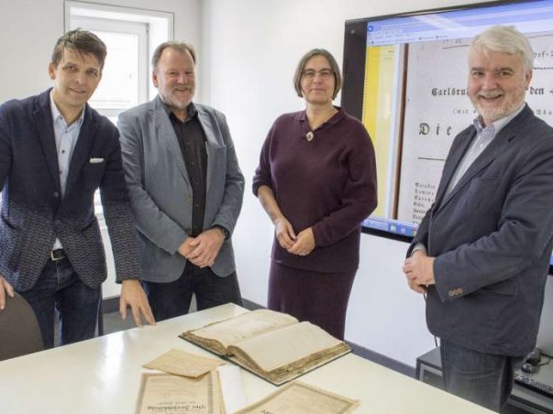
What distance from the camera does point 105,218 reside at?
195 cm

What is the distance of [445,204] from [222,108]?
2817 mm

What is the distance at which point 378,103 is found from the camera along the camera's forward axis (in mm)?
2920

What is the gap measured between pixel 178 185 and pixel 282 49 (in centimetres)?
184

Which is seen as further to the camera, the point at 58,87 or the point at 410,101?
the point at 410,101

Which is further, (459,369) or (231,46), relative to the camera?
(231,46)

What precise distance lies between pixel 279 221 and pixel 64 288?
86 centimetres

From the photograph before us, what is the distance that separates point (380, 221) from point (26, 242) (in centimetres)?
181

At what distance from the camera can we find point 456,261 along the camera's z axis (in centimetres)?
153

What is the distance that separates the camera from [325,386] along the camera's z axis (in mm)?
1323

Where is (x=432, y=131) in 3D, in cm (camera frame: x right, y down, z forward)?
(78, -38, 270)

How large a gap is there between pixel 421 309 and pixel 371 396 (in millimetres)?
1714

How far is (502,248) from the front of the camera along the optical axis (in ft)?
4.77

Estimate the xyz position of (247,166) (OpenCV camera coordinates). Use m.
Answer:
(-0.22, -0.31, 4.06)

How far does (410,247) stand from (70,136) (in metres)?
1.24

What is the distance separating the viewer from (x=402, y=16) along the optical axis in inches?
108

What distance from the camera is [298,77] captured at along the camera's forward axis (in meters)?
2.28

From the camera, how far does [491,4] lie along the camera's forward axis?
2392mm

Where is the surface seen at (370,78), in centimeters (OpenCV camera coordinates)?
(51, -70, 294)

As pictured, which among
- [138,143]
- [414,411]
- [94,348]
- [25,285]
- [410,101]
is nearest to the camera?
[414,411]

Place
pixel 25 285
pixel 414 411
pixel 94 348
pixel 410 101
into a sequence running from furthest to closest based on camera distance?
pixel 410 101, pixel 25 285, pixel 94 348, pixel 414 411

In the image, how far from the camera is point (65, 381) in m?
1.31

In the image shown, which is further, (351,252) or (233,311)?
(351,252)
